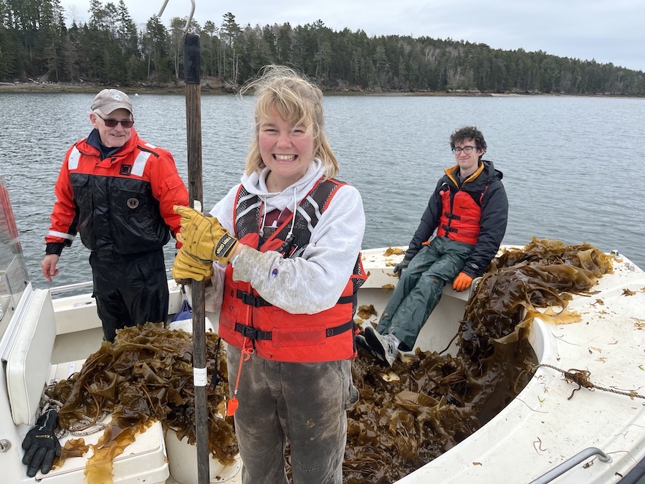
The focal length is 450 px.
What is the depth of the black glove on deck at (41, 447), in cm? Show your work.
Edges: (39, 416), (45, 474)
Actual size ~ 23.3 cm
Size in pixels = sqrt((45 - 39)**2 + (474 - 416)**2) = 58 px
Distance = focal length * actual size / size in pixels = 450 * 23.3 / 58 = 180.8 cm
